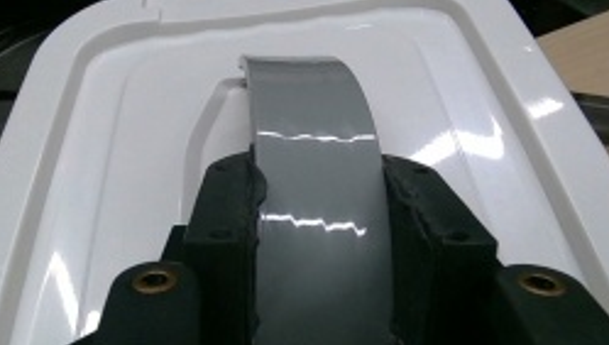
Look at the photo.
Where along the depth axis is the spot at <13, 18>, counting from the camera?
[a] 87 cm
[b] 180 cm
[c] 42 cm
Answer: b
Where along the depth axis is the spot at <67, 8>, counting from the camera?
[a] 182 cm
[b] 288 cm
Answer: a
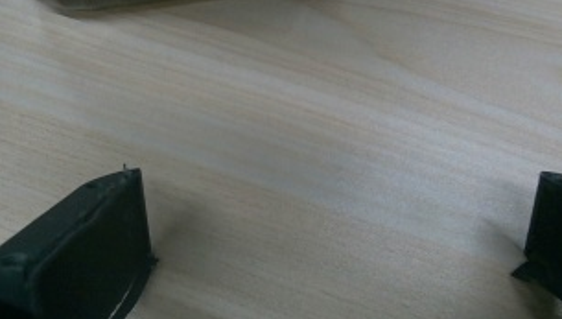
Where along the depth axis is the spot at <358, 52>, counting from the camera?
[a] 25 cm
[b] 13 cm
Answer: b
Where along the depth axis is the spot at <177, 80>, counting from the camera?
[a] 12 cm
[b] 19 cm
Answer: a
